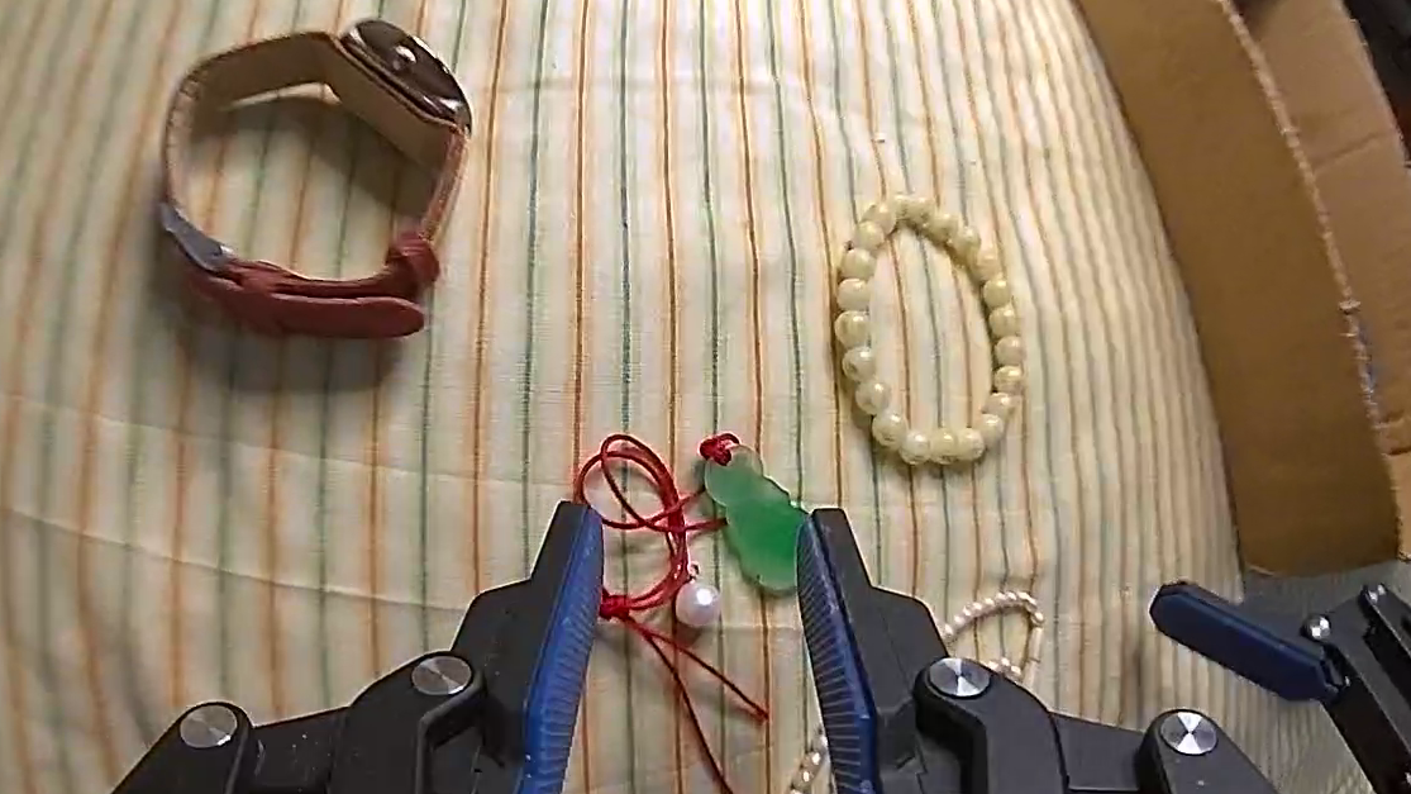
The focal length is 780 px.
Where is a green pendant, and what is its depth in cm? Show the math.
Location: (766, 523)
Edge pixels: (727, 537), (795, 501)
Span in pixels = sqrt((795 - 727)^2 + (537 - 501)^2) = 77 px
Actual span: about 1.6 cm
Distance from the camera = focal length * actual span / span in pixels = 780 * 1.6 / 77 = 16.2 cm
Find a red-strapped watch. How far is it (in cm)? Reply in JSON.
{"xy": [379, 71], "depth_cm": 12.9}
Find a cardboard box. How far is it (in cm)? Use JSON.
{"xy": [1230, 42], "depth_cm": 18.0}
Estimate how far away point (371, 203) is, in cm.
14.0
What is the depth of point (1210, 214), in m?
0.208
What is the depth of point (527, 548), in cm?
13.5
